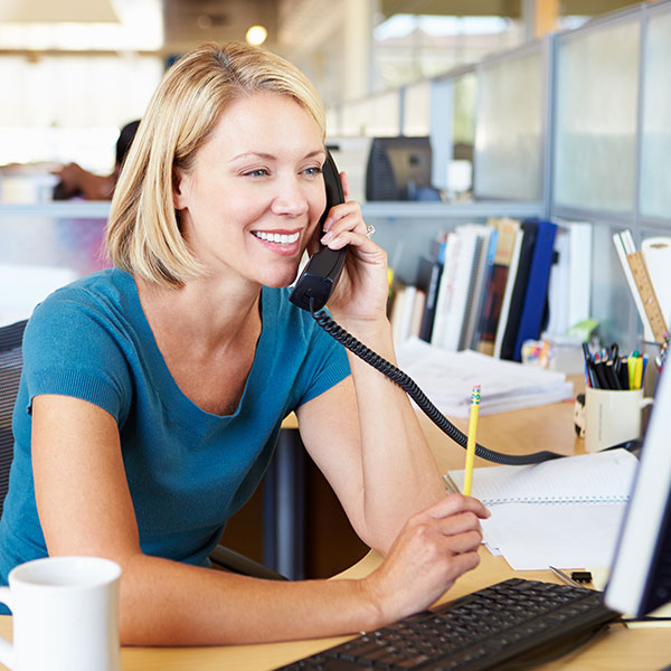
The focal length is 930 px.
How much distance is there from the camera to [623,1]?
689 cm

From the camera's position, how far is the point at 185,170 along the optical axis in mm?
1121

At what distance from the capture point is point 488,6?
760 cm

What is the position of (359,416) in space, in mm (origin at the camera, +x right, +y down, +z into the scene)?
(30, 103, 1184)

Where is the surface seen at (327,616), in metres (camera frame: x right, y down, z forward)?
(-0.01, 0.24, 0.79)

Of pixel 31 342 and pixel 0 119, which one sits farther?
pixel 0 119

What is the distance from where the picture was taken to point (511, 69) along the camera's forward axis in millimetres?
2717

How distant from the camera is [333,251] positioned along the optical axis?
4.02 ft

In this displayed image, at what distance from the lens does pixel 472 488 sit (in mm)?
1187

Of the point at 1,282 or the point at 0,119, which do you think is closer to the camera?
the point at 1,282

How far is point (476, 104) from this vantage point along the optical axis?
10.5 feet

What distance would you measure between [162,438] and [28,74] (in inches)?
620

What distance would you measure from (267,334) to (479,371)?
70 centimetres

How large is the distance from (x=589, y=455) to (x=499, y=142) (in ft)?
5.96

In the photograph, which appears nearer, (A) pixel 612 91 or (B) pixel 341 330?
(B) pixel 341 330

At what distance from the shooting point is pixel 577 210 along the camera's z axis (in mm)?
2129

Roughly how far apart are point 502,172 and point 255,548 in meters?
1.41

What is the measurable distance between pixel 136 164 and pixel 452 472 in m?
0.57

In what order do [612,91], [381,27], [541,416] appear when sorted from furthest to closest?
[381,27] > [612,91] > [541,416]

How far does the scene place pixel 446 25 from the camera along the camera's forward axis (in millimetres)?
7852

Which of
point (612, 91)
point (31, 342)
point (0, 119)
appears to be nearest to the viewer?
point (31, 342)

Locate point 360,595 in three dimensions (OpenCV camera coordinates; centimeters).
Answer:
(2, 23, 81)

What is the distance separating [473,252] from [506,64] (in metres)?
0.93
